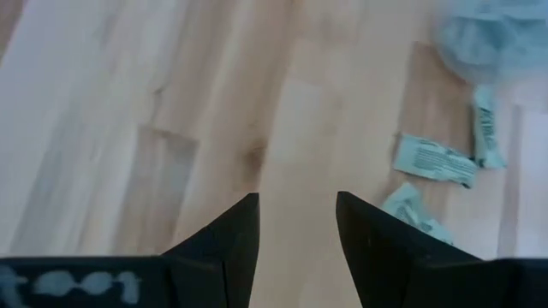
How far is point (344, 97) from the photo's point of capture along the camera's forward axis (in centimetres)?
20.8

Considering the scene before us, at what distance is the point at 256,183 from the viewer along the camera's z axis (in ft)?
0.633

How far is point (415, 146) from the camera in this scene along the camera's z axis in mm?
208

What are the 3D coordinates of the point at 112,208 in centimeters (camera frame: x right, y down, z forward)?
(-10.6, 3.3, 17.9)

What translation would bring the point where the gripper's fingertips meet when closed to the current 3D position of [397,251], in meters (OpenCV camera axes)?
(0.018, 0.003, -0.046)

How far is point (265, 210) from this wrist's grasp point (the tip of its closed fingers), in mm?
86

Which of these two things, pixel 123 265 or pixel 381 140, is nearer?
pixel 123 265

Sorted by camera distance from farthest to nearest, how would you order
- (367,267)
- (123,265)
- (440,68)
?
(440,68) → (367,267) → (123,265)

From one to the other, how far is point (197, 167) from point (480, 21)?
0.813 feet

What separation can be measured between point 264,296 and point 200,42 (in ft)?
0.602

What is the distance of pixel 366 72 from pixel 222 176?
5.31 inches

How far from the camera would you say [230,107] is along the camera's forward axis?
19.6 cm

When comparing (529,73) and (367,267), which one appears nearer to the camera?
(367,267)

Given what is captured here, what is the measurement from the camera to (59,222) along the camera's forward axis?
0.572 ft

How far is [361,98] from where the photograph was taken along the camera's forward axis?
0.210 metres

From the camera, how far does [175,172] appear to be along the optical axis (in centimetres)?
18.7

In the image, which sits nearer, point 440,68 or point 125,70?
point 125,70

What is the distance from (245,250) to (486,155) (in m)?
0.220

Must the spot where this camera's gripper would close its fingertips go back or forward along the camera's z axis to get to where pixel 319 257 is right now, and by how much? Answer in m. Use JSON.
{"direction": "forward", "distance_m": 0.083}

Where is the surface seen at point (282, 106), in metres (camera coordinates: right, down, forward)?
(0.005, -0.037, 0.201)

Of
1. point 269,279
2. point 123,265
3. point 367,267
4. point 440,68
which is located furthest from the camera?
point 440,68

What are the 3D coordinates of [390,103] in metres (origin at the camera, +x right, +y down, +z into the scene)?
(0.088, -0.042, 0.213)

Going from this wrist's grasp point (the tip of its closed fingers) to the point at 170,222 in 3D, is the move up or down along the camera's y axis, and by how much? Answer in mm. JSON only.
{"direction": "down", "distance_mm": 25}

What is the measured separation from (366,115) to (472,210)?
4.38 inches

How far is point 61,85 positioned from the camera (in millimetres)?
184

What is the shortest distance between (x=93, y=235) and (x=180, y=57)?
132 mm

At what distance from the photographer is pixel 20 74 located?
181 millimetres
